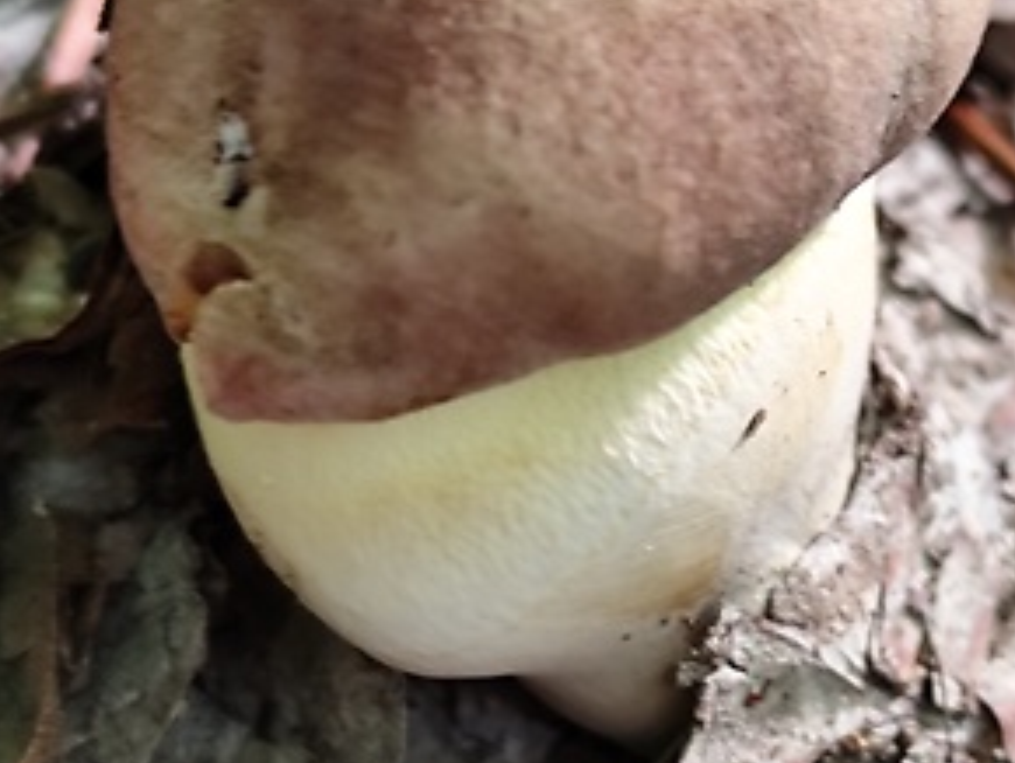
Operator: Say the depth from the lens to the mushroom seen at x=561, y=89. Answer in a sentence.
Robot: From the viewpoint of this photo, the mushroom seen at x=561, y=89 is 181 millimeters away.
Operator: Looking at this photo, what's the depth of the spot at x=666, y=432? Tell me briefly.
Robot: The depth of the spot at x=666, y=432 is 206 millimeters.
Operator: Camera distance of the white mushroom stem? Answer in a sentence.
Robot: Seen from the camera, the white mushroom stem lies at a depth of 205 millimeters.
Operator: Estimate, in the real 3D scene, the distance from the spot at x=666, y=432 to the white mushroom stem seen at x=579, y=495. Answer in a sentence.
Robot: Measured in 3D, the distance from the spot at x=666, y=432 to the white mushroom stem seen at x=579, y=495 is 7 millimeters.
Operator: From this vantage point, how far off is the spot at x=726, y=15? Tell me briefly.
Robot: The spot at x=726, y=15 sits 185 millimeters from the camera.
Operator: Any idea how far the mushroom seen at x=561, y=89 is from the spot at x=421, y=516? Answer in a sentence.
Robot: The actual distance between the mushroom seen at x=561, y=89 and the spot at x=421, y=516 is close to 35 millimeters.
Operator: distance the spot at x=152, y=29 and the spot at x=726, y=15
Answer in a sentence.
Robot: The straight-line distance between the spot at x=152, y=29 and the spot at x=726, y=15 is 37 millimeters.
